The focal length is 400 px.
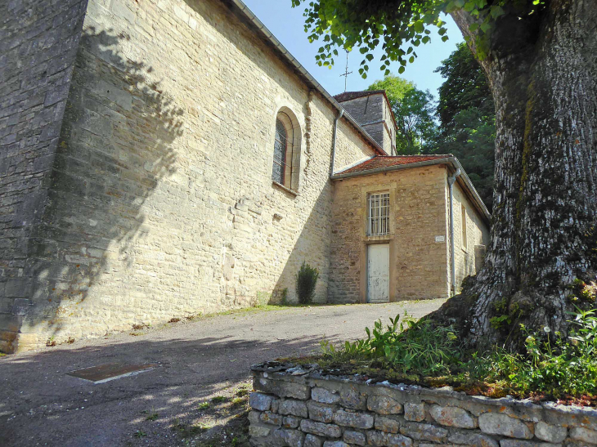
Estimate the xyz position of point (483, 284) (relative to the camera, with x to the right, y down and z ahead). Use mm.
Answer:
(1543, 511, 3301)

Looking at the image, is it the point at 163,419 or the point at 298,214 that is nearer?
the point at 163,419

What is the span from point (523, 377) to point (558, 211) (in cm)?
143

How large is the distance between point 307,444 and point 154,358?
2.75 metres

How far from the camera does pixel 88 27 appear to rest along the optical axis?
6.07 meters

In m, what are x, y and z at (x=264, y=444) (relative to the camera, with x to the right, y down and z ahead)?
(-0.23, 1.49, 2.68)

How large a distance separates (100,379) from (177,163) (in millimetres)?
4535

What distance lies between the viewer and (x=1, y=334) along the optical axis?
5254 millimetres

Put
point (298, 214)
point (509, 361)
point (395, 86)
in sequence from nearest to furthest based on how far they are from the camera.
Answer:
point (509, 361)
point (298, 214)
point (395, 86)

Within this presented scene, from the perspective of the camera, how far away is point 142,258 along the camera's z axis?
6668mm

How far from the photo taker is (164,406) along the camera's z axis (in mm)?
3227

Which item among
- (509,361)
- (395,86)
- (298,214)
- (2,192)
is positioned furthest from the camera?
(395,86)

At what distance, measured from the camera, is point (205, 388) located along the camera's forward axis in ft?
11.8

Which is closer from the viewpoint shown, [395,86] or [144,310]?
[144,310]

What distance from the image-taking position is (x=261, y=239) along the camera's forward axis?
962 cm

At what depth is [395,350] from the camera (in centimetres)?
289

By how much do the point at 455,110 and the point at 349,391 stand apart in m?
24.8

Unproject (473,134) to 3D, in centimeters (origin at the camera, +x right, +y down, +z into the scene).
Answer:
(893, -456, 2025)

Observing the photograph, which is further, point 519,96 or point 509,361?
point 519,96

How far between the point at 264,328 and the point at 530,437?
4.79 m

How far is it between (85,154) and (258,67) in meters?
5.35

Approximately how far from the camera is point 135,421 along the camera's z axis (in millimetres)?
2969

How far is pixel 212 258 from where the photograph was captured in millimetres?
8117
